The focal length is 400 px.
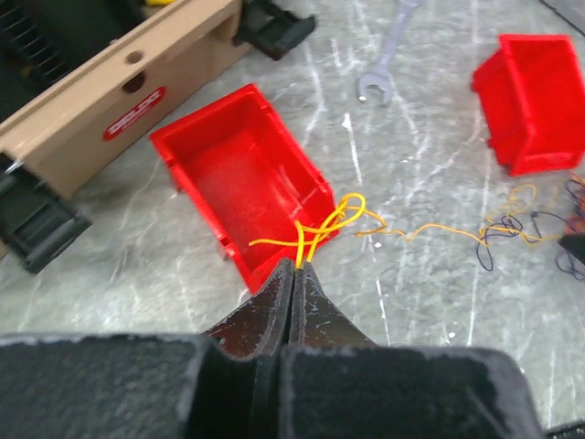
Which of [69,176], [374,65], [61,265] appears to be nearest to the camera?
[69,176]

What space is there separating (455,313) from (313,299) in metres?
0.436

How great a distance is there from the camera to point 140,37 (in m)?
0.291

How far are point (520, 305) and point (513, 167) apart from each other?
0.595 ft

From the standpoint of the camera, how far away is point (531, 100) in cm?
58.2

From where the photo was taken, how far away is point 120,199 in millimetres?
432

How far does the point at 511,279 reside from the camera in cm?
50.6

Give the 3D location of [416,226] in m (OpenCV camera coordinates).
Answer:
(0.158, 0.009, 0.495)

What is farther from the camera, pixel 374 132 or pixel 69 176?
pixel 374 132

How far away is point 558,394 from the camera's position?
48.1cm

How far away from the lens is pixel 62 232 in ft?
0.891

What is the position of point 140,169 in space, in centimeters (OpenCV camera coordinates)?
(-16.7, -5.5, 44.4)

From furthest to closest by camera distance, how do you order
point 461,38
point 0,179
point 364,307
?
point 461,38 > point 364,307 > point 0,179

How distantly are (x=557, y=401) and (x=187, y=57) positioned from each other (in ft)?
1.942

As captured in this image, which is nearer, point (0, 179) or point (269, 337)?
point (269, 337)

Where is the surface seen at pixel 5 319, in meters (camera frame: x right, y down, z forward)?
(-0.272, 0.095, 0.386)

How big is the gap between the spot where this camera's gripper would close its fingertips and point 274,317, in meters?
0.060

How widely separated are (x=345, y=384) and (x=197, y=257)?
41.7cm

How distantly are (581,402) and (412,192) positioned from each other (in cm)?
35.0

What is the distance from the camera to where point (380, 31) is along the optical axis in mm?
555

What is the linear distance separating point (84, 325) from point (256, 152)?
0.841ft

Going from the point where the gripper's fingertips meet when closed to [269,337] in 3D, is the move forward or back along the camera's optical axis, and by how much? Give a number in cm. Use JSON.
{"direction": "back", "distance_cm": 7.0}

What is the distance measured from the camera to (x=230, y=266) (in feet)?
1.441

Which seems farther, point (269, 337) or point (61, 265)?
point (61, 265)

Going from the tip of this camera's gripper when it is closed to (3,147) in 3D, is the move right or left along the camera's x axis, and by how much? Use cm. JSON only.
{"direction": "left", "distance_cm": 18.4}

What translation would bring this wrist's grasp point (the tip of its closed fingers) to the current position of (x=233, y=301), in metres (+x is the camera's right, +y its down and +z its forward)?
(-0.066, 0.070, 0.282)

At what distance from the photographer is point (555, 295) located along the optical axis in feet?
1.685
